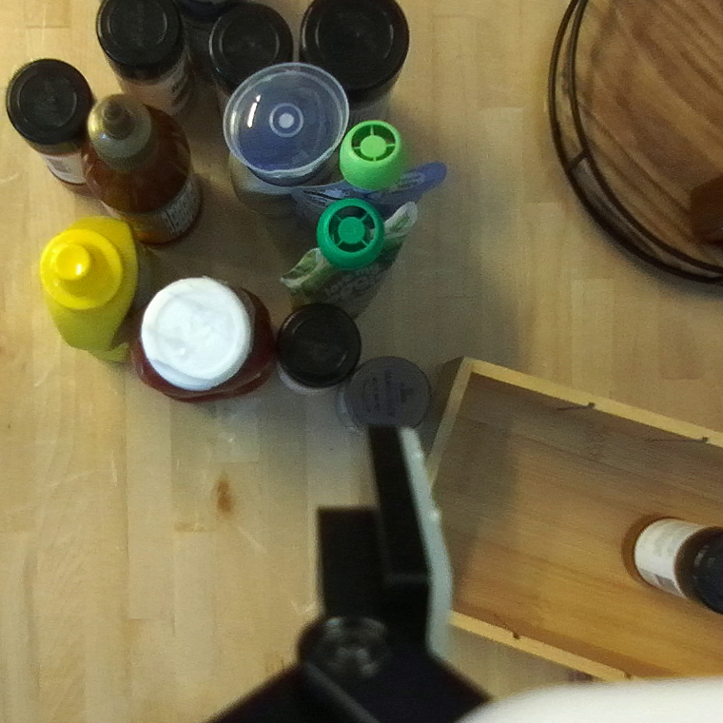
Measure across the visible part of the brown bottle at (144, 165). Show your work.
Real span ≈ 5.4 cm
Edge pixels: (105, 205), (180, 130)
Span in the image = √((180 - 105)² + (205 - 130)²) = 106 px
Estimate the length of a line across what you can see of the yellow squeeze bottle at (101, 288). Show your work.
Real span ≈ 4.6 cm
Edge pixels: (41, 280), (135, 293)
Span in the image = √((135 - 41)² + (293 - 280)²) = 95 px
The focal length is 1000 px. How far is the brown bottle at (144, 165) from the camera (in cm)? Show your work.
Depth = focal length · real span / span in the image = 1000 · 5.4 / 106 = 50.9 cm
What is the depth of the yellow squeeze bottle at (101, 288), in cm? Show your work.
Depth = focal length · real span / span in the image = 1000 · 4.6 / 95 = 48.4 cm
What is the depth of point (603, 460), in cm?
62.2
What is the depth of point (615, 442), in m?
0.62
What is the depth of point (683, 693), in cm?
9.3
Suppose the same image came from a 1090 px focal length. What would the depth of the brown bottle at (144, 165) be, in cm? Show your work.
Depth = focal length · real span / span in the image = 1090 · 5.4 / 106 = 55.5 cm
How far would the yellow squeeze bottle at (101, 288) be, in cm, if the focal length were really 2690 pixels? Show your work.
Depth = focal length · real span / span in the image = 2690 · 4.6 / 95 = 130.3 cm
